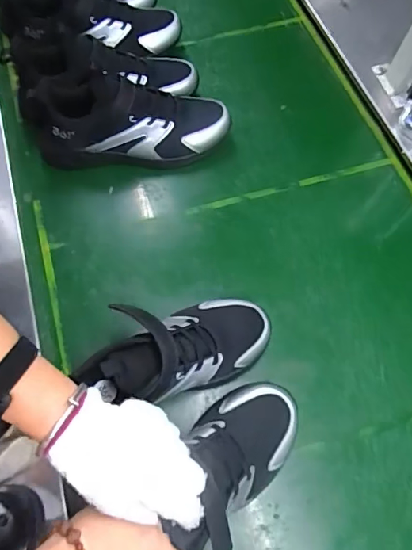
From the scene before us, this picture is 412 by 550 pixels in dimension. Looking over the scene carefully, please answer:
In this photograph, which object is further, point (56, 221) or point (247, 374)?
point (56, 221)

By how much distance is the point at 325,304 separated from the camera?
2.148 feet

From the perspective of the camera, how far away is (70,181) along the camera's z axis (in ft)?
2.233

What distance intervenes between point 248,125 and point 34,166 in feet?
1.143

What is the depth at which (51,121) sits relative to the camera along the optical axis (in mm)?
605

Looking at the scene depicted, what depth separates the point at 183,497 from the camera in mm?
395

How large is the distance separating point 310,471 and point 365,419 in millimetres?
90

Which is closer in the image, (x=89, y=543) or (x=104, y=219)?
(x=89, y=543)

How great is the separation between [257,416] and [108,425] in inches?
7.38

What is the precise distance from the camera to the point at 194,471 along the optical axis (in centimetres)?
40.7

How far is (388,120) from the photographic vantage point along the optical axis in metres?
0.757

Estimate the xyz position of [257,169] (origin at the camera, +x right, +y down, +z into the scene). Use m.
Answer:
(0.080, -0.169, 0.726)

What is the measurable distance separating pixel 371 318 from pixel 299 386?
144mm

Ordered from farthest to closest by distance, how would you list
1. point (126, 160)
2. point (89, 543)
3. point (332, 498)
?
point (126, 160)
point (332, 498)
point (89, 543)

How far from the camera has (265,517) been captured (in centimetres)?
54.4

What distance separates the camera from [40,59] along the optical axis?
62.8 centimetres

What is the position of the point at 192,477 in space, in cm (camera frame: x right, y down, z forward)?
(-1.3, 16.2, 40.5)

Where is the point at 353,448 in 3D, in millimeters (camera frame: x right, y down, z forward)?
(166, 194, 580)

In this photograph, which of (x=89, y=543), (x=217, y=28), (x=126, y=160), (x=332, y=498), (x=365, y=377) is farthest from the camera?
(x=217, y=28)

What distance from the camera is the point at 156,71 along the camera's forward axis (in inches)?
26.87

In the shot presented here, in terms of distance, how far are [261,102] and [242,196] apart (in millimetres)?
188

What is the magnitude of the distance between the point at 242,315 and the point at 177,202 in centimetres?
20.6

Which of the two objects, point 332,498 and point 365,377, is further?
point 365,377
